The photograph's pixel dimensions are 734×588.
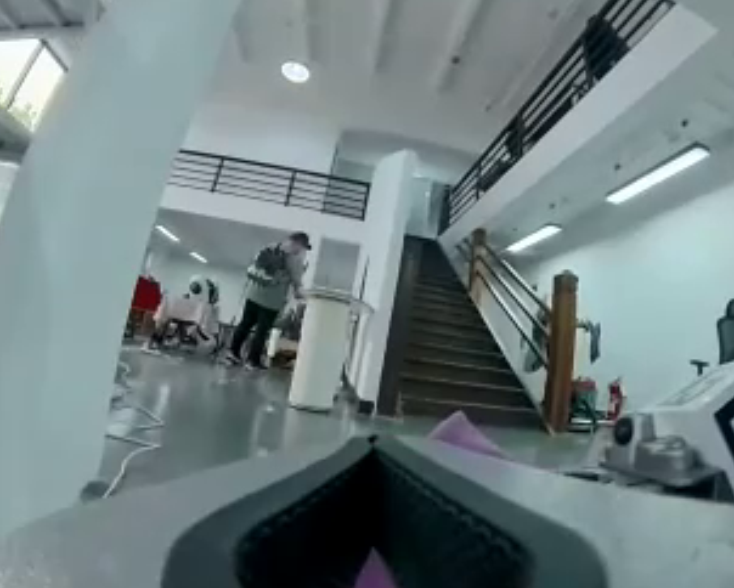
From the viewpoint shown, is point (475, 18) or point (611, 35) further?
point (475, 18)

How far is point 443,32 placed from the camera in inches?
213.54

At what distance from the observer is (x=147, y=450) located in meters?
0.987

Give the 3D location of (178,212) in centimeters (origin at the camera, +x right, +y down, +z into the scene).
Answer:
(-352.0, -147.2, 632.5)

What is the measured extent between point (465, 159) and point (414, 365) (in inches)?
213.38

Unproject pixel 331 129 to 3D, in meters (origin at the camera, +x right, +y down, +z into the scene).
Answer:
(-0.709, -3.216, 6.751)

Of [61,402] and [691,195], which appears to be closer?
[61,402]

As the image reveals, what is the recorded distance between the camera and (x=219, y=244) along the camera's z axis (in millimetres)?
7100

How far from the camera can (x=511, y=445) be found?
2087 millimetres

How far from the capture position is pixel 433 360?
10.496ft

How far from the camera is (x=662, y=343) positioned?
9.710ft

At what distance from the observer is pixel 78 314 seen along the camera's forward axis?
2.015 feet

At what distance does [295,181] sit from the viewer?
21.569 ft

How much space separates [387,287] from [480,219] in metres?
2.829

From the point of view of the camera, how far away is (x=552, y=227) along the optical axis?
420.1cm

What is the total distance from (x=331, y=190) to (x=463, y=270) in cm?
294.4

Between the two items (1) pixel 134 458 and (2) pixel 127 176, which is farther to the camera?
(1) pixel 134 458

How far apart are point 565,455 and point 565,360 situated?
3.199 feet

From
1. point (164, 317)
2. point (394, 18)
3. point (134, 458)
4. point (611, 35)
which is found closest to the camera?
point (134, 458)

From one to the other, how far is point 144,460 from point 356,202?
6.295 m

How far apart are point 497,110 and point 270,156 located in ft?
15.818

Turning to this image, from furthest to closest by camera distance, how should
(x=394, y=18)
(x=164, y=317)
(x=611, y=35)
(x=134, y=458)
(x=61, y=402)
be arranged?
(x=394, y=18)
(x=164, y=317)
(x=611, y=35)
(x=134, y=458)
(x=61, y=402)

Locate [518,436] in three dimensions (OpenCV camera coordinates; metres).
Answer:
(1.048, 1.009, 2.388)
